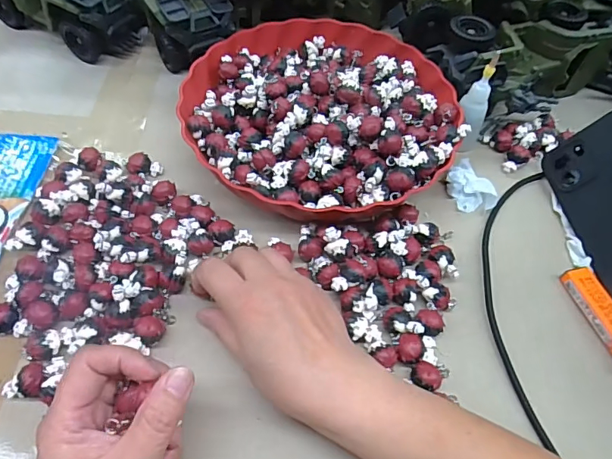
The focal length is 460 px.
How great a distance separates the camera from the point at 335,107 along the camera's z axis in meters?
0.40

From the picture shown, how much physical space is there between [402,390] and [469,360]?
83mm

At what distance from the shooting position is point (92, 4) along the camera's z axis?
0.45 metres

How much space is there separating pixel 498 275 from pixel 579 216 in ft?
0.33

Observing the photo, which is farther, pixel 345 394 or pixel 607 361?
pixel 607 361

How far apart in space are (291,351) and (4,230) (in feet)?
0.85

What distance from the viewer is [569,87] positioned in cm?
49.8

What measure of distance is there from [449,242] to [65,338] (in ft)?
0.97

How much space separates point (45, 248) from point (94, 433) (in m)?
0.17

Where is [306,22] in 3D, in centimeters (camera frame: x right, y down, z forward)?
(0.0, -21.7, 48.0)

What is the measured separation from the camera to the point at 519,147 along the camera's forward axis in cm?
43.3

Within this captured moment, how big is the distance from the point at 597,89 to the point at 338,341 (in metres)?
0.46

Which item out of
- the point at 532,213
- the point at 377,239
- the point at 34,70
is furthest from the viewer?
the point at 34,70

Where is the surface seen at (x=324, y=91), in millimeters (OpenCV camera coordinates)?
(16, -118, 391)

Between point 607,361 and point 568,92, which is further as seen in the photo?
point 568,92

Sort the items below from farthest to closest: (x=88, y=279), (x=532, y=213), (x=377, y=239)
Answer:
1. (x=532, y=213)
2. (x=377, y=239)
3. (x=88, y=279)

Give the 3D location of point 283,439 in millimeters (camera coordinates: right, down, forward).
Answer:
(-14, 132, 287)

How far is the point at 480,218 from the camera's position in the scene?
39.3cm

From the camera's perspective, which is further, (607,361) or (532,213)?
(532,213)

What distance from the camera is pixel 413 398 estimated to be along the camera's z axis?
259 millimetres

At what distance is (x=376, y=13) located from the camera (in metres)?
0.55

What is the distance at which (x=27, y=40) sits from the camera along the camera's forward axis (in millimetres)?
521

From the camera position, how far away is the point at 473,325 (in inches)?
13.21
